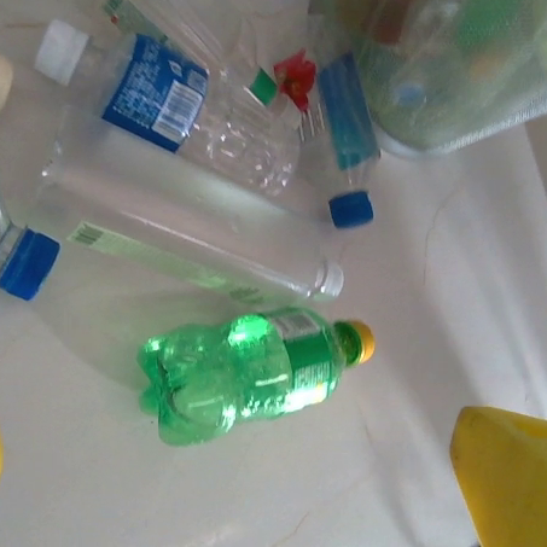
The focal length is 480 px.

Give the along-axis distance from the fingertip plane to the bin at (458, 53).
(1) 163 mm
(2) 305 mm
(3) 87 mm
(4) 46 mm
2
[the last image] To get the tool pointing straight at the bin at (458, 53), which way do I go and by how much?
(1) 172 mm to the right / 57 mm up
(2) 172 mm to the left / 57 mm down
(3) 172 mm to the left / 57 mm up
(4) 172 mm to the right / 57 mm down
1
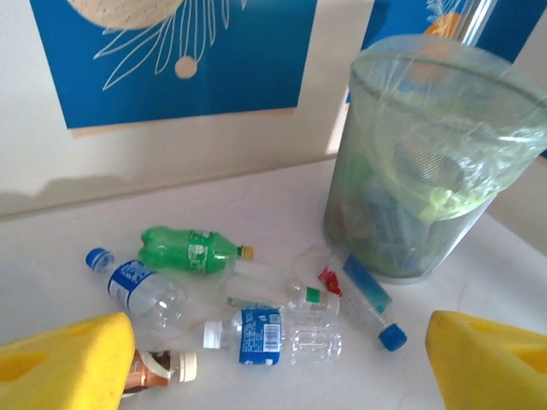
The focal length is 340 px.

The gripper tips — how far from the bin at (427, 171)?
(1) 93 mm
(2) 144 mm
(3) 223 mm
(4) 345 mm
4
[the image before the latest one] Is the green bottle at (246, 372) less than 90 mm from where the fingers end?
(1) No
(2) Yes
1
